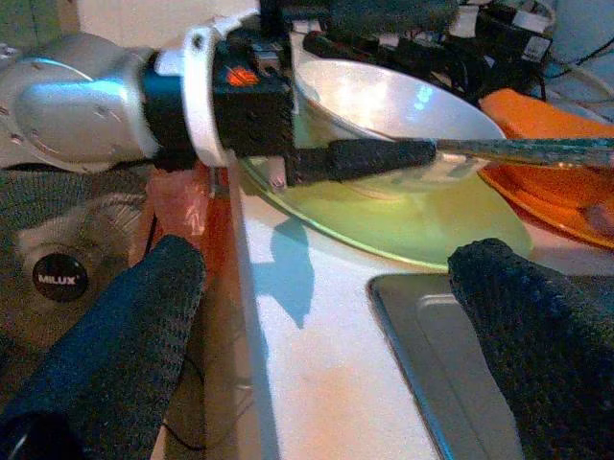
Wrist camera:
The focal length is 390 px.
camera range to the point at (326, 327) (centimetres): 19.1
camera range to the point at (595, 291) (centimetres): 27.7
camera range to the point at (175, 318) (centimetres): 8.2
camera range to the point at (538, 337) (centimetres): 6.9
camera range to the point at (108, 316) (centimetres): 6.6
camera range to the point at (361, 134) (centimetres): 21.7
